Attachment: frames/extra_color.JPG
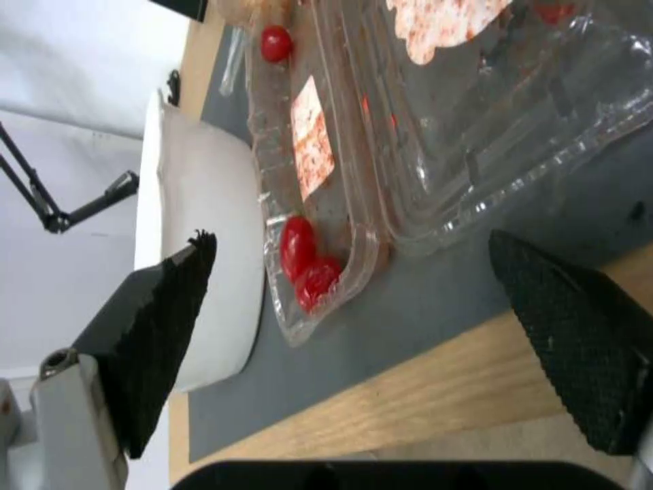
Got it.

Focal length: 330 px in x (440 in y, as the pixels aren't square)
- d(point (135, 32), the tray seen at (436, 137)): 830 millimetres
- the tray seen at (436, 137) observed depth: 150 millimetres
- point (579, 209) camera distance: 110 millimetres
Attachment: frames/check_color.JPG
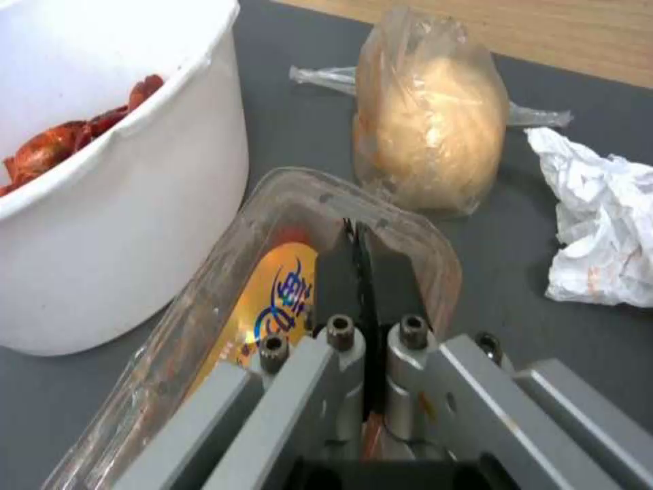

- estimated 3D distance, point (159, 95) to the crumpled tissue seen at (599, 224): 201 millimetres
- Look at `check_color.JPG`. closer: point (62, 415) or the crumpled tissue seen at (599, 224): The crumpled tissue seen at (599, 224)
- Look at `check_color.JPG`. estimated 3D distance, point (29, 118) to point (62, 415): 193 millimetres
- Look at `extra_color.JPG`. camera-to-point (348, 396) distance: 205 millimetres
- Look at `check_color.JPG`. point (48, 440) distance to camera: 178 millimetres
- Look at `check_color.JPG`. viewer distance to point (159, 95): 137 millimetres
